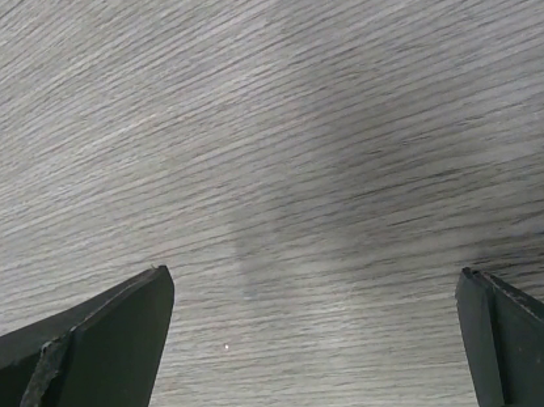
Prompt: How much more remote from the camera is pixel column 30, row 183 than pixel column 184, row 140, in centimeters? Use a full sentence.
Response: Seen from the camera, pixel column 30, row 183 lies further off than pixel column 184, row 140 by about 4.9 centimetres.

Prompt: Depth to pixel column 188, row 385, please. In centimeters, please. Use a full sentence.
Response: The distance between the lens and pixel column 188, row 385 is 21.5 centimetres.

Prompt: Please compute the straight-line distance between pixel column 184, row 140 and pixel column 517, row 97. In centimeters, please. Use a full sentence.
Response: The distance of pixel column 184, row 140 from pixel column 517, row 97 is about 11.3 centimetres.

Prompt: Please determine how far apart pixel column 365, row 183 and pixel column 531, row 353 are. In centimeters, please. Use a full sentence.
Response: Measured in 3D, the distance from pixel column 365, row 183 to pixel column 531, row 353 is 7.4 centimetres.

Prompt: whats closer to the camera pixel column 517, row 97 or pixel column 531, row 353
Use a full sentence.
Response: In the comparison between pixel column 517, row 97 and pixel column 531, row 353, the closer to the camera is pixel column 531, row 353.

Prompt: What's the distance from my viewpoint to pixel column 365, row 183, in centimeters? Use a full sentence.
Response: Pixel column 365, row 183 lies at roughly 15.8 centimetres from the camera.

